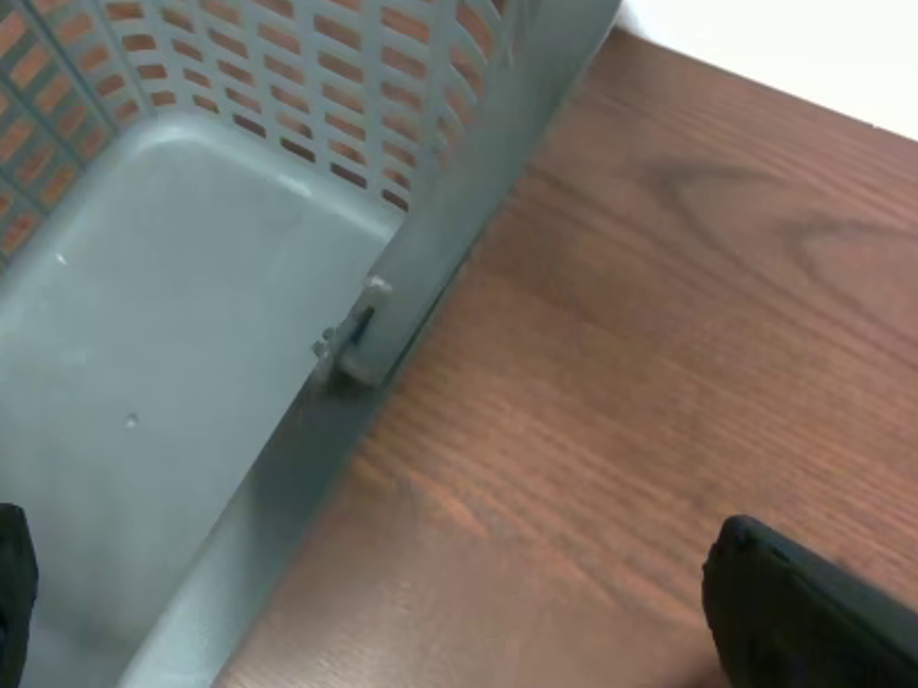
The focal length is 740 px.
Left or right: which way must the jaws travel to line up with the grey basket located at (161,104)?
Left.

how far forward must the claw go to be level with the grey basket
(Unit: centimeters)
Roughly 39.2 centimetres.

